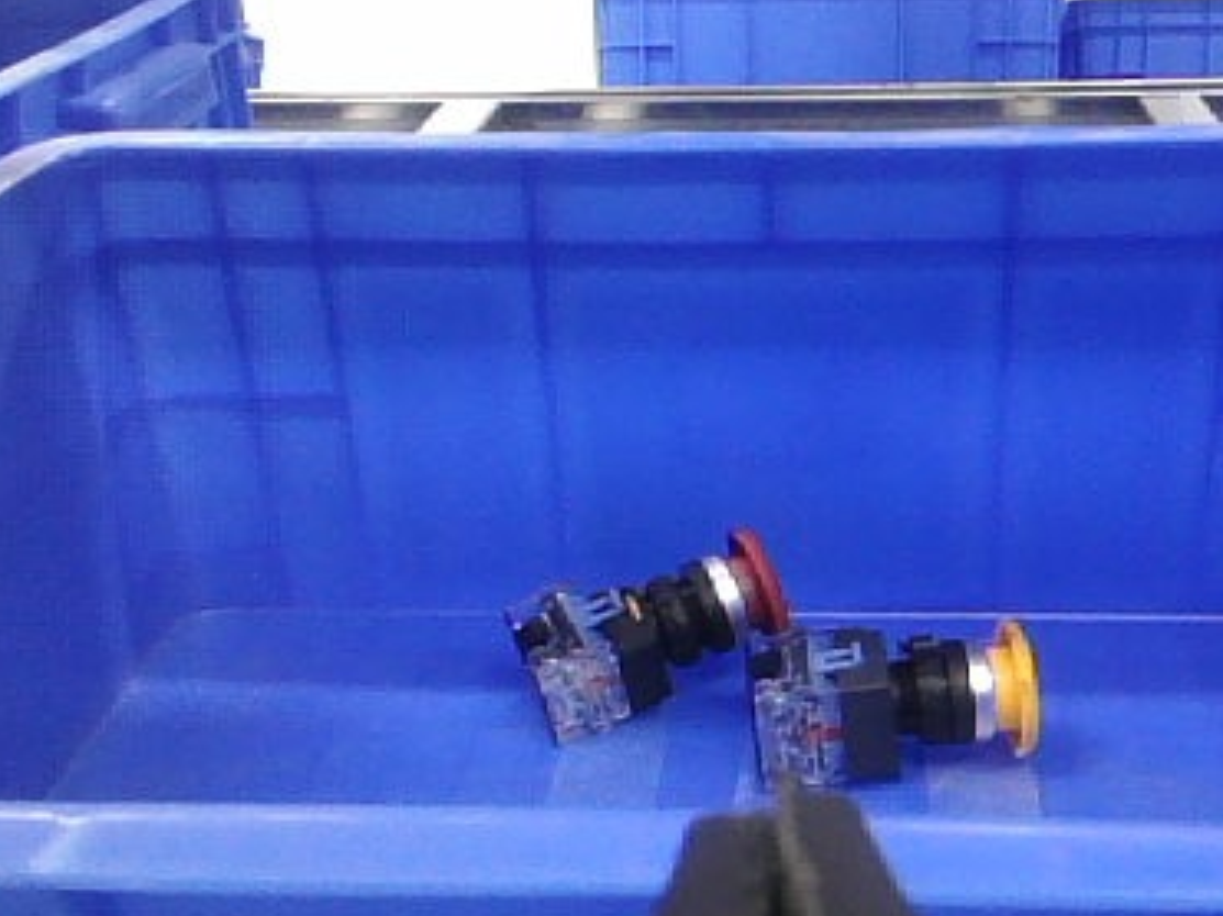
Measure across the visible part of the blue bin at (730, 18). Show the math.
Real span ≈ 41.8 cm
Edge pixels: (599, 19), (1060, 12)
Span in pixels = √((1060 - 599)² + (19 - 12)²) = 461 px
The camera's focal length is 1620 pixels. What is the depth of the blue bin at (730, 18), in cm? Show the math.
Depth = focal length · real span / span in pixels = 1620 · 41.8 / 461 = 146.9 cm
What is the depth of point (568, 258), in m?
0.48
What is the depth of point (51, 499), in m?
0.46
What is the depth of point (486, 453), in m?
0.51
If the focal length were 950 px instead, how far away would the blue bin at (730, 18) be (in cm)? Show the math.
Depth = focal length · real span / span in pixels = 950 · 41.8 / 461 = 86.1 cm
